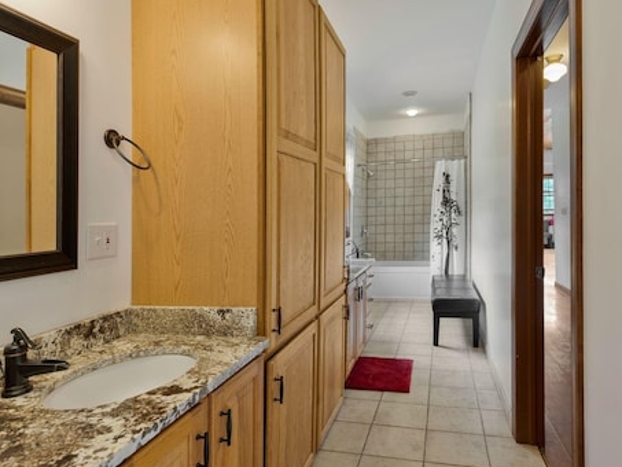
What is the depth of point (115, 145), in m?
1.406
